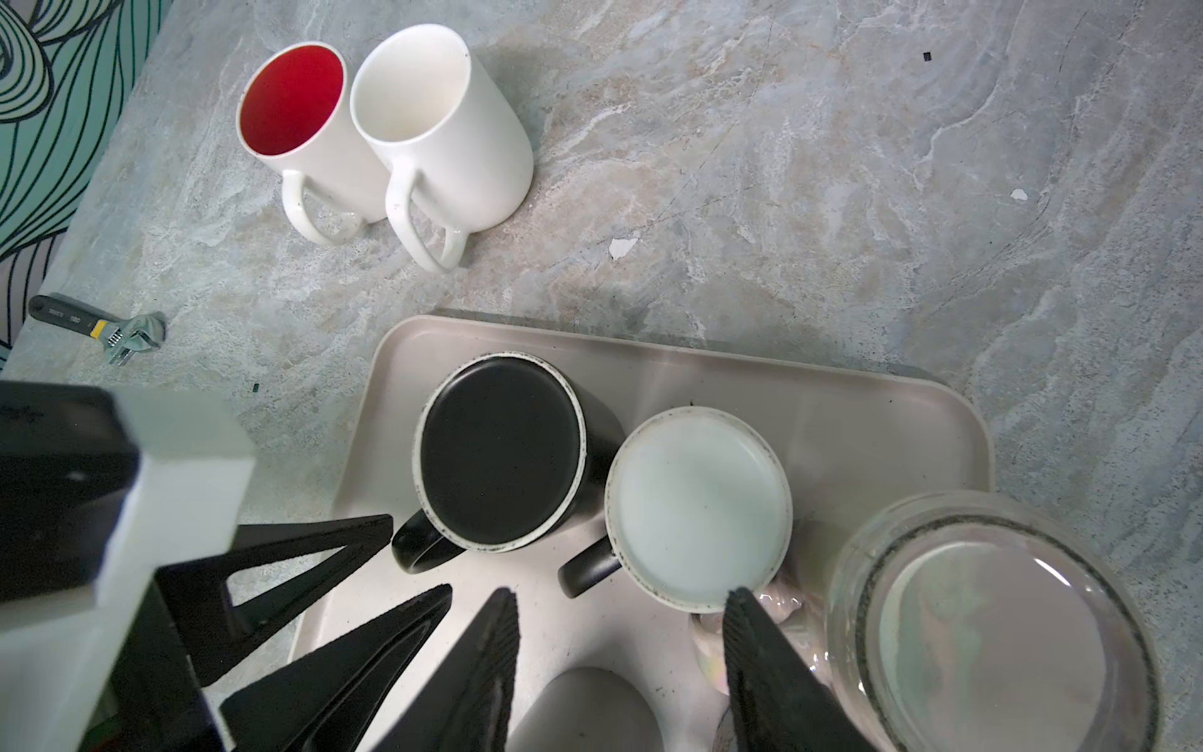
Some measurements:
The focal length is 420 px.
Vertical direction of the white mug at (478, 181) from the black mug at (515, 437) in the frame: up
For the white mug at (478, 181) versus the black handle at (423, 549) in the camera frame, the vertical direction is up.
